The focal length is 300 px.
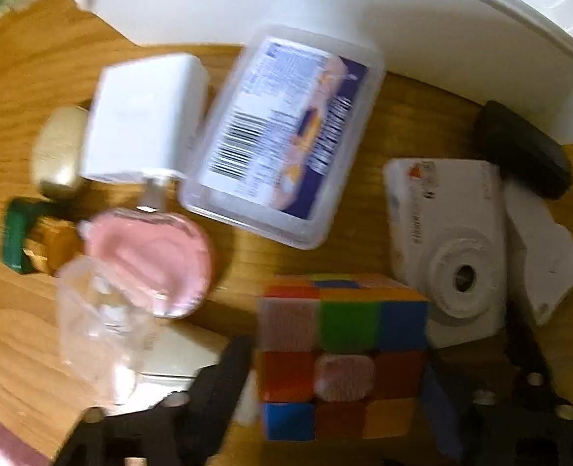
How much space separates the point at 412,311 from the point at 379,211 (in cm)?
6.4

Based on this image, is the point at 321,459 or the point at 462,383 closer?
the point at 462,383

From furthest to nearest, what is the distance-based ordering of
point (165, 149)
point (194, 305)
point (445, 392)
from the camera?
1. point (194, 305)
2. point (165, 149)
3. point (445, 392)

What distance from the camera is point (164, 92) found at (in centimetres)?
11.5

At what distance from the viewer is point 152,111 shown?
114mm

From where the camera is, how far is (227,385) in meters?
0.083

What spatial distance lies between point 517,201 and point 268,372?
14.9cm

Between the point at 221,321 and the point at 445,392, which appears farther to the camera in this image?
the point at 221,321

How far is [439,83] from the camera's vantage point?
0.437 feet

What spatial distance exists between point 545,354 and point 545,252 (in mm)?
82

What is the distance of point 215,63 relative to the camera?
0.142m

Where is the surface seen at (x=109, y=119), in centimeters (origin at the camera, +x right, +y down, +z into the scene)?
(-8.2, -5.3, 11.4)

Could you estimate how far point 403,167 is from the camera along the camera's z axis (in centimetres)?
12.8

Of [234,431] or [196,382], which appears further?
[234,431]

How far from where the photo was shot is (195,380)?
0.271 ft

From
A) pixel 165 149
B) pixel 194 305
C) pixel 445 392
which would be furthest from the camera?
pixel 194 305

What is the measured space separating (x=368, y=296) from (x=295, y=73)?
0.096 meters

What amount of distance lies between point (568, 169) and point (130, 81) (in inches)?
9.06

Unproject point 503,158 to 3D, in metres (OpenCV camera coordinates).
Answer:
(0.111, -0.042, 0.124)

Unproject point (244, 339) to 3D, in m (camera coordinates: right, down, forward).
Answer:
(-0.016, 0.039, 0.106)

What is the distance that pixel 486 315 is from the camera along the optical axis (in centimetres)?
12.5

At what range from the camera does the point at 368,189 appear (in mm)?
139

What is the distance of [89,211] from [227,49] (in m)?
0.116
